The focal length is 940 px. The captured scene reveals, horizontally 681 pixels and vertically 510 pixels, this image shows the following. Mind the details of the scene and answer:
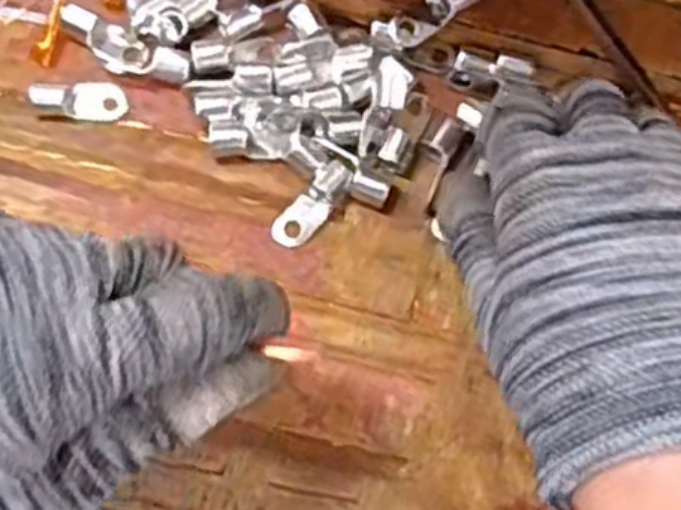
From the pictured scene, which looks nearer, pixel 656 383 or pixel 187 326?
pixel 187 326

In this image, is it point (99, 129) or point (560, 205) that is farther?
point (99, 129)

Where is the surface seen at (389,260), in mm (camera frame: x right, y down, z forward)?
(17, 2, 319)

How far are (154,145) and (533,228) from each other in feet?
0.47

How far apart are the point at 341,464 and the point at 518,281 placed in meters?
0.09

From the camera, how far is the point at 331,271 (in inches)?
12.48

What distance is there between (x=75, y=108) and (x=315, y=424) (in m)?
0.14

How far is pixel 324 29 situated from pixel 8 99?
0.11 metres

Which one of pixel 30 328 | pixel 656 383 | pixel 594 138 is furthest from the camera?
pixel 594 138

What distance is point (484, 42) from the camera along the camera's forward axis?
33.0 cm

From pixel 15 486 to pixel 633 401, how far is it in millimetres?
145

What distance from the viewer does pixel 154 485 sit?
0.968 feet

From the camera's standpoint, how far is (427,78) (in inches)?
13.08

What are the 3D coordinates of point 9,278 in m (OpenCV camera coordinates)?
(-0.070, 0.005, 0.196)

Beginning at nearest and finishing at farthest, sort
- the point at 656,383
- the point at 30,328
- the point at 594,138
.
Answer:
1. the point at 30,328
2. the point at 656,383
3. the point at 594,138

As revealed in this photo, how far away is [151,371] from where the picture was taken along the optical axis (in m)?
0.19

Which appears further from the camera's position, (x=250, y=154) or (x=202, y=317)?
(x=250, y=154)

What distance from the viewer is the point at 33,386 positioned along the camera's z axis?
0.18 metres

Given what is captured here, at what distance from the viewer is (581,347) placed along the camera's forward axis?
0.24m

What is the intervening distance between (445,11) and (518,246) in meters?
0.11

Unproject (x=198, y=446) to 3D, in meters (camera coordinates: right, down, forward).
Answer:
(-0.045, 0.061, 0.298)

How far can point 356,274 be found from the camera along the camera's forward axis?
0.32 metres

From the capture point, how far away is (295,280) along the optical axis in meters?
0.32
